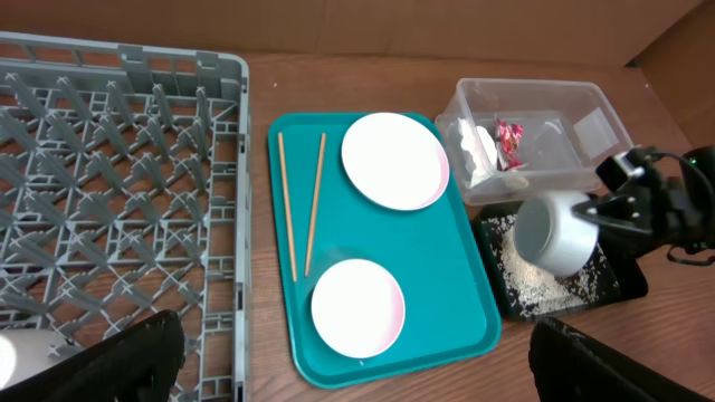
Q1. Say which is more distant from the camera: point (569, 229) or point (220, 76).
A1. point (220, 76)

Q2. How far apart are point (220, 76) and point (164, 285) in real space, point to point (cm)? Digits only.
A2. 30.1

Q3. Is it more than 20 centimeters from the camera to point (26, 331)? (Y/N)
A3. Y.

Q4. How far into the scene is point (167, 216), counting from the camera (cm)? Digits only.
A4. 47.6

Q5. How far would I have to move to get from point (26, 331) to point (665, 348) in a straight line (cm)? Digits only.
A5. 86.5

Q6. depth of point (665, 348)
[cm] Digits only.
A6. 59.4

